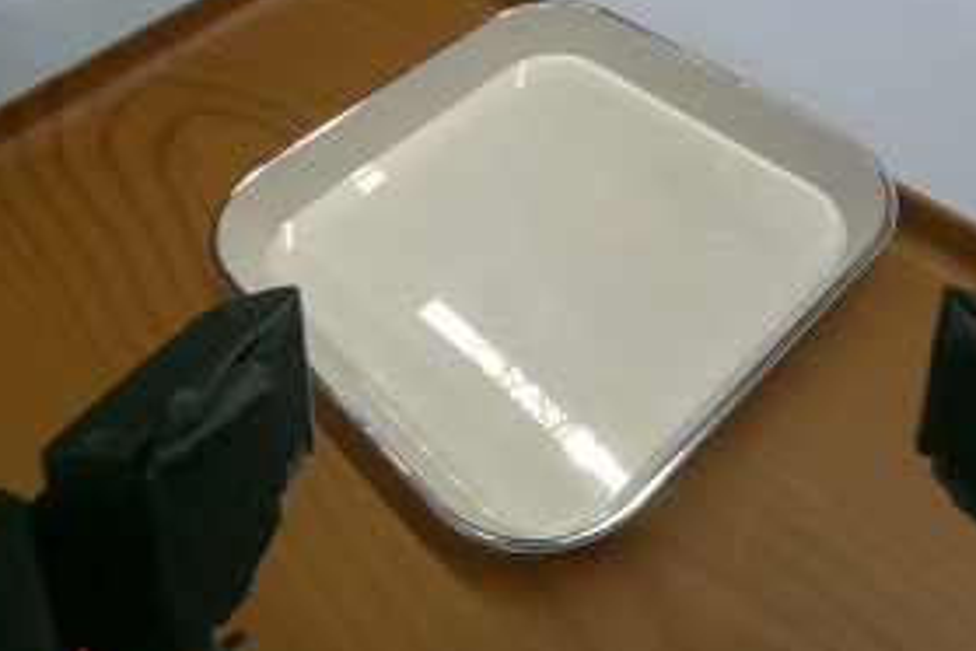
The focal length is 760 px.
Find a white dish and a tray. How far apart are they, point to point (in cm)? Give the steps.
White dish: pixel (571, 229), depth ≈ 22.7 cm
Tray: pixel (795, 582), depth ≈ 16.4 cm
Offset across the image ≈ 9.4 cm
Depth offset = 22.7 - 16.4 = 6.3 cm
Distance = sqrt(offset across the image^2 + depth offset^2) = sqrt(9.4^2 + 6.3^2) = 11.3 cm
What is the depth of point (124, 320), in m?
0.226
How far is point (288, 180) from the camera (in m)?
0.232
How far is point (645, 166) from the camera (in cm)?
23.9
